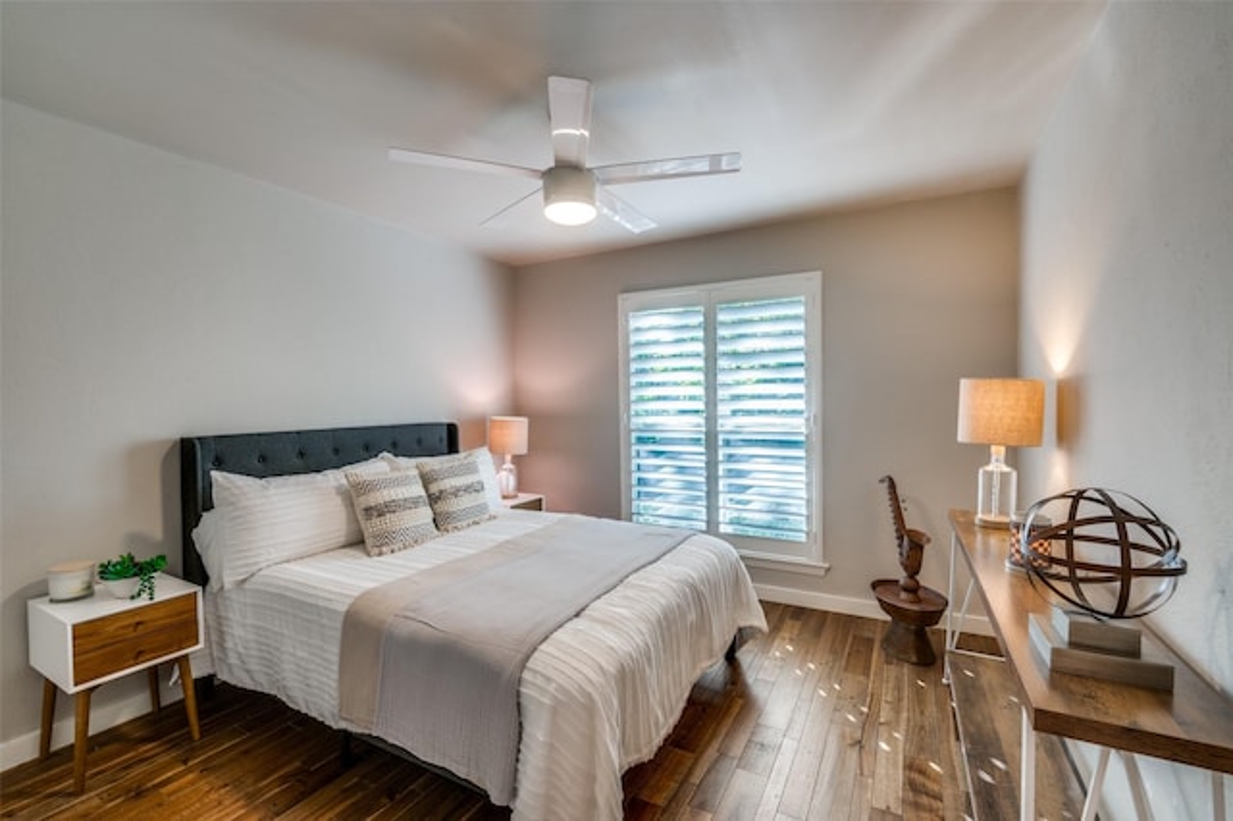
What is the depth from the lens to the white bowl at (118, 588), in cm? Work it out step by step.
Edge pixels: (102, 586), (140, 581)
True size across the view ≈ 14.9 cm
Apparent size = sqrt((140 - 102)^2 + (586 - 581)^2) = 38 px
Focal length ≈ 520 px
Depth = focal length * true size / apparent size = 520 * 14.9 / 38 = 203.9 cm
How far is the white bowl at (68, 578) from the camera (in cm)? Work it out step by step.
Edge pixels: (47, 581), (94, 581)
True size across the view ≈ 18.8 cm
Apparent size = 94 - 47 = 47 px
Depth = focal length * true size / apparent size = 520 * 18.8 / 47 = 208.0 cm
